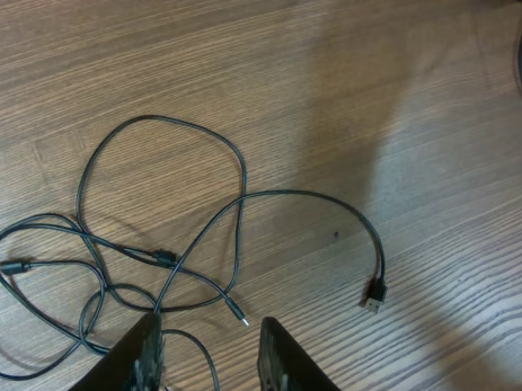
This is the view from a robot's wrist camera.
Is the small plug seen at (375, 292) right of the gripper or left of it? right
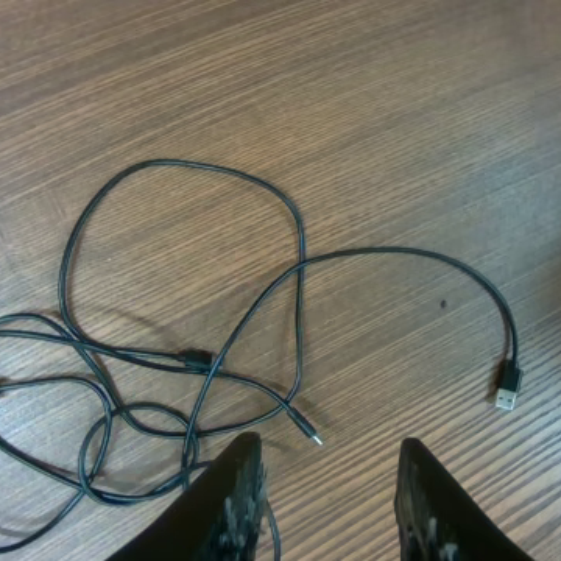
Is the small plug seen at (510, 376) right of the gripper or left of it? right
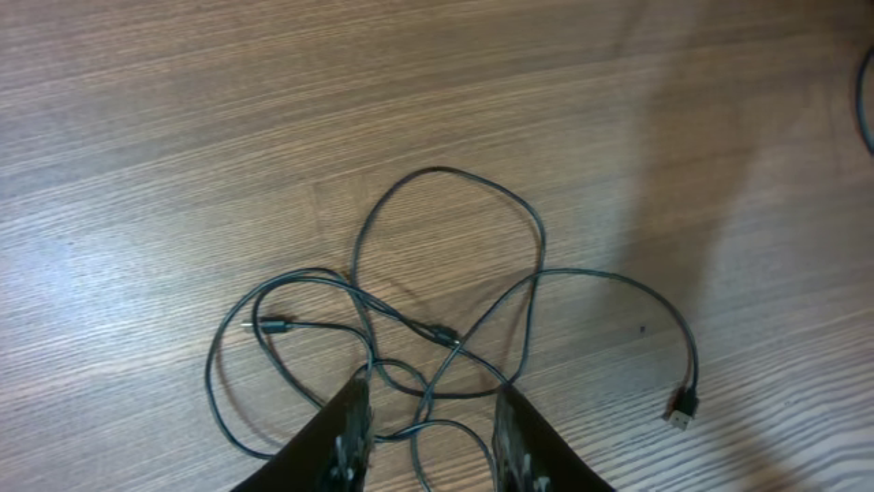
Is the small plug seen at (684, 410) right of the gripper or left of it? right
